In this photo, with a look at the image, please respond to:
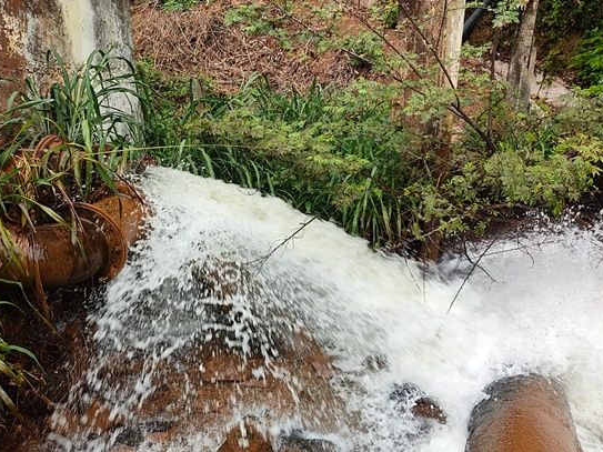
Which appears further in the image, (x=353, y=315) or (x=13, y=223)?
(x=353, y=315)

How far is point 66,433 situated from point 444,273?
2.74 m

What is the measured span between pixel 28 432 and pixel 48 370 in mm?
312

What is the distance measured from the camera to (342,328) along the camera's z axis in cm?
319

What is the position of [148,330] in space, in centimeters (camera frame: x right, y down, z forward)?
(-80, 54, 284)

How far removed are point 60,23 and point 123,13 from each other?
2.46ft

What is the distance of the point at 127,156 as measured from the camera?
342 centimetres

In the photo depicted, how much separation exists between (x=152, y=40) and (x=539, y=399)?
276 inches

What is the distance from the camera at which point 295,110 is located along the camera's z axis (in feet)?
15.8

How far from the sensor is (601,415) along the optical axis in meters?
2.82

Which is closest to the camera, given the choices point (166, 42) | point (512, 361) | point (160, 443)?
point (160, 443)

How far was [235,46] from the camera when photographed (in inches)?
302

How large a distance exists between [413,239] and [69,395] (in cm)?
236

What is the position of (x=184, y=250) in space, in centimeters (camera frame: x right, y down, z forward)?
(-67, 14, 317)

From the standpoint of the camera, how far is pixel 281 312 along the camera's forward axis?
3.09 metres

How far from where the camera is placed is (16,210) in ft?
8.70

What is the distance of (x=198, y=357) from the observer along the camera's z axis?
277 cm

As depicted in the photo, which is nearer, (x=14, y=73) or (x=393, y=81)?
(x=14, y=73)

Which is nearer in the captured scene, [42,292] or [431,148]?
[42,292]

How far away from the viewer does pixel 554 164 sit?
3.00 m

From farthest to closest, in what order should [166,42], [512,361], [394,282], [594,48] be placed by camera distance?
1. [166,42]
2. [594,48]
3. [394,282]
4. [512,361]

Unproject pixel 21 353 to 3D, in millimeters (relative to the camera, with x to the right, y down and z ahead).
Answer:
(-1338, 611, 2616)

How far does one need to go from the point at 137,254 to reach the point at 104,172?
49cm
